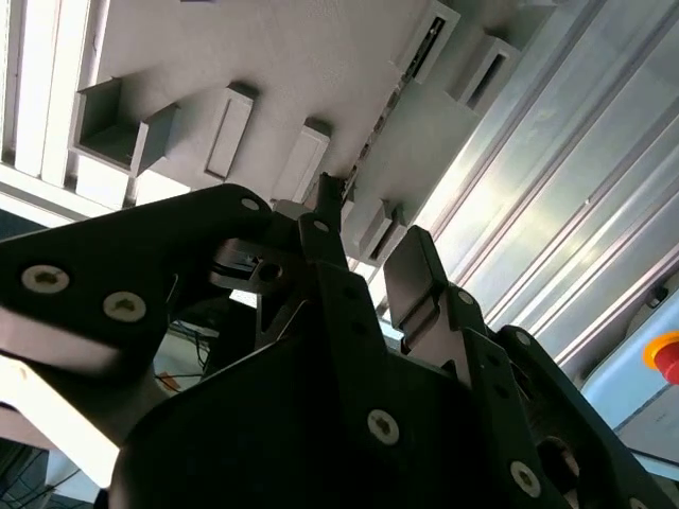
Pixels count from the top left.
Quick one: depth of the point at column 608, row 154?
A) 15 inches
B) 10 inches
B
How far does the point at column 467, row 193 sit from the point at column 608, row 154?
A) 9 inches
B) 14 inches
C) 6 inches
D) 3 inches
D
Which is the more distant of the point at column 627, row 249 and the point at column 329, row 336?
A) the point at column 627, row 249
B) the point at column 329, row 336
A
